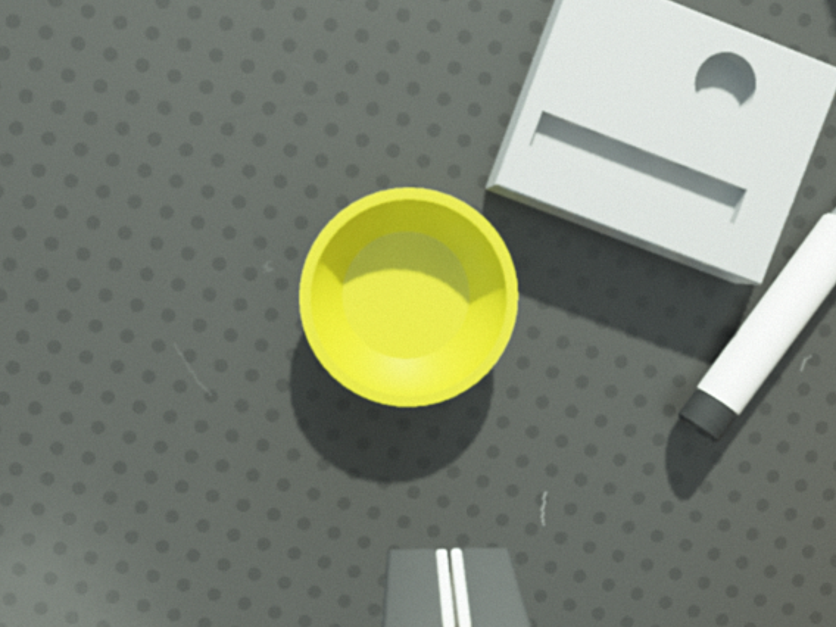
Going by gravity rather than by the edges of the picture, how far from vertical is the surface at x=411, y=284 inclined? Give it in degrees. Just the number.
90

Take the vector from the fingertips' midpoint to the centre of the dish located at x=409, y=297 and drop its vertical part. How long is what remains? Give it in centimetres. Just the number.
4

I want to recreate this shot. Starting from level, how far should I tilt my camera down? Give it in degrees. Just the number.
83

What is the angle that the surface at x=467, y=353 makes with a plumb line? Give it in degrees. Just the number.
37

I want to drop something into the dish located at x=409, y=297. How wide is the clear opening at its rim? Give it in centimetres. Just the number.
6

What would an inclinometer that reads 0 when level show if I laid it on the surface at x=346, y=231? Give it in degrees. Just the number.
55

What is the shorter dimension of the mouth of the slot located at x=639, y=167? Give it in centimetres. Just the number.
1

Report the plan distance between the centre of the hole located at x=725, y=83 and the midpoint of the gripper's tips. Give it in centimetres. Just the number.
14

